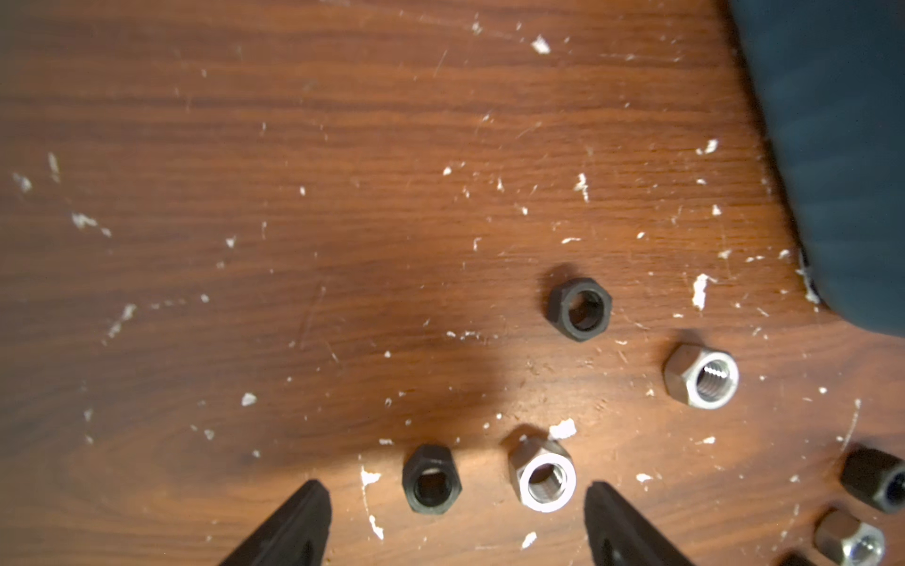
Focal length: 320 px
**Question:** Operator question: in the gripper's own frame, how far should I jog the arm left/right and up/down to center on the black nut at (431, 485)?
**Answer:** Aligning the claw with the black nut at (431, 485) in the gripper frame takes 0.8 cm left and 2.4 cm down.

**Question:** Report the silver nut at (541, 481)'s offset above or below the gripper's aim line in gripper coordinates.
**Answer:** The up/down move of the end effector in its own frame that lines it up with the silver nut at (541, 481) is 3.1 cm down.

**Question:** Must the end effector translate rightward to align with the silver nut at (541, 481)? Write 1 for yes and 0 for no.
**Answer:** 1

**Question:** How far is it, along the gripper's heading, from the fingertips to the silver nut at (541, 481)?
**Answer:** The fingertips would draw even with the silver nut at (541, 481) after a forward move of 2.5 cm.

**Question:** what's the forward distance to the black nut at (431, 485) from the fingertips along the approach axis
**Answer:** The forward offset of the black nut at (431, 485) from the gripper's fingertips along the approach axis is 1.8 cm.

